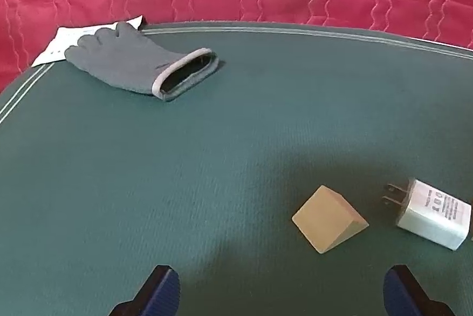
> If a cursor that belongs on the white charger sat on the grey glove instead, which way would it be off, right or left?
left
> If the picture were mirrored vertically, on which side of the small pale block seen at x=328, y=220 would the grey glove show up, right or left?
left
> If this photo were mirrored by mistake, on which side of the white charger would the small pale block seen at x=328, y=220 appear, left or right?
right
> If you slide a sheet of paper down over the printed photo from its top edge, which of the white charger or the grey glove gets hidden first?
the grey glove
